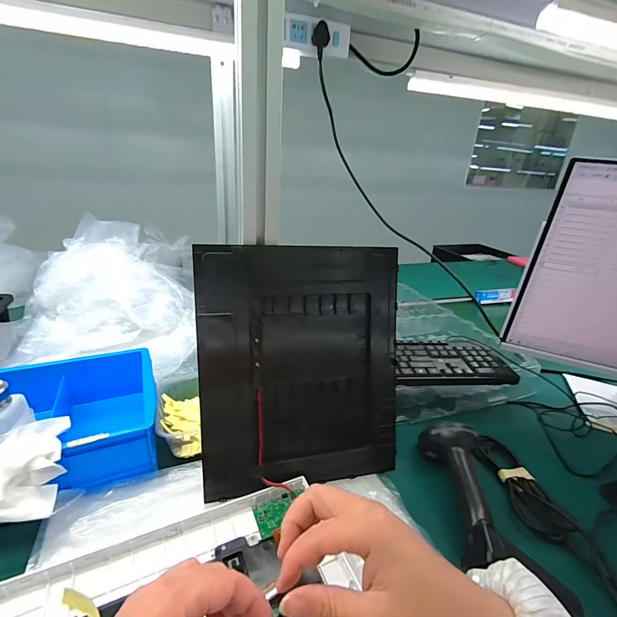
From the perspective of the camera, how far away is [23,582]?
0.302 metres

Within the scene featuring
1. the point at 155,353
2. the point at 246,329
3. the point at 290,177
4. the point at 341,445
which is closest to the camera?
the point at 246,329

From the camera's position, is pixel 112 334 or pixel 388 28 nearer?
pixel 388 28

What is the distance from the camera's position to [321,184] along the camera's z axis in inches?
29.80

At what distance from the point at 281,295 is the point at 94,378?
0.360 metres

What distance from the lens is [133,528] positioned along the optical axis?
0.368 m

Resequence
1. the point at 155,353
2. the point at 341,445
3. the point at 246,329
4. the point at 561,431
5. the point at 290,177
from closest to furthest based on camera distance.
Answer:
the point at 246,329, the point at 341,445, the point at 561,431, the point at 155,353, the point at 290,177

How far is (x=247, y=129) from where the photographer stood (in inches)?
12.95

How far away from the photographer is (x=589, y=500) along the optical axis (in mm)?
478

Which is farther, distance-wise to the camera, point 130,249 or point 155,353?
point 130,249

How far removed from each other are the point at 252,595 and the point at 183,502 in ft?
0.858

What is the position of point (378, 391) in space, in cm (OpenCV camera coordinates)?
(9.0, 10.8, 43.6)

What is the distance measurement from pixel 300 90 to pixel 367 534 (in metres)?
0.758

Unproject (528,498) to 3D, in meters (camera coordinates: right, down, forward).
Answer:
(0.285, 0.246, 0.435)

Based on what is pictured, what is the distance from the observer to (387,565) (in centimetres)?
17.2

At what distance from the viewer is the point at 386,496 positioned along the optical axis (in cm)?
41.2

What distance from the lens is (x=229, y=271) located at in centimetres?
36.2

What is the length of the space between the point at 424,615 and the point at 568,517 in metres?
0.355

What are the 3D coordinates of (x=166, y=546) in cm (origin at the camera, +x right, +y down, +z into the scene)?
(-14.5, 24.4, 34.5)

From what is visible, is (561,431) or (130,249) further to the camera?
(130,249)

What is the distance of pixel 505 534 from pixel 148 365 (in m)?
0.528

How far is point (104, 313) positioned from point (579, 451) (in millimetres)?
912

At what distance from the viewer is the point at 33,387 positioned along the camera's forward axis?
473mm
